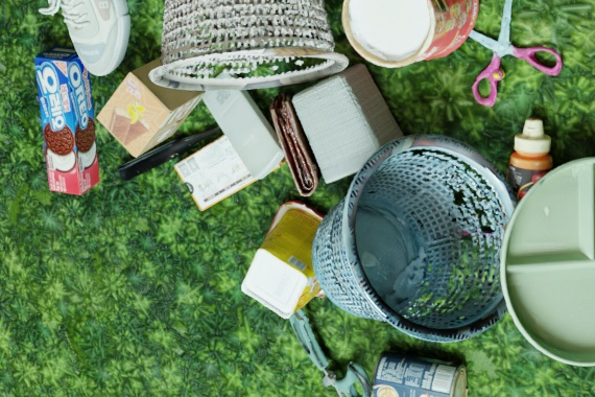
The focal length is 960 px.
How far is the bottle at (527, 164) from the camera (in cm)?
110.9
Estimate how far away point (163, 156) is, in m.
1.313
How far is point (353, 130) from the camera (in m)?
1.121
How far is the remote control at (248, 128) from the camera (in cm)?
123.5
